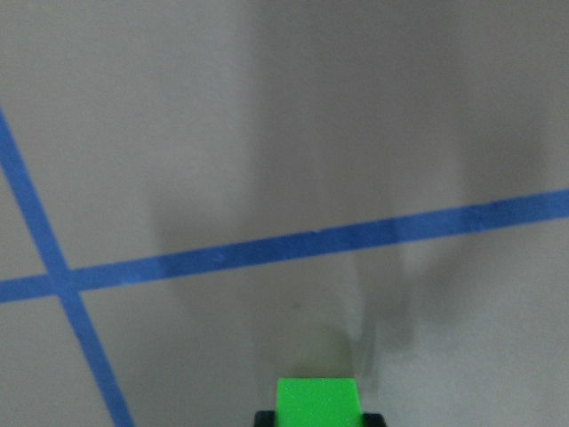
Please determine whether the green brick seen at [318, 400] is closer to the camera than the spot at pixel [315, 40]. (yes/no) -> No.
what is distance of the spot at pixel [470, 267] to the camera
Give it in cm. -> 15.2 cm.
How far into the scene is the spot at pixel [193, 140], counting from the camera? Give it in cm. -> 14.9 cm.
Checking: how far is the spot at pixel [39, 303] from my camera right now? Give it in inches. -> 7.0 in.
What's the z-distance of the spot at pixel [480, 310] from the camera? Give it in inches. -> 6.2 in.
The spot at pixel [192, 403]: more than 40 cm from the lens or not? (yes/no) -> No.
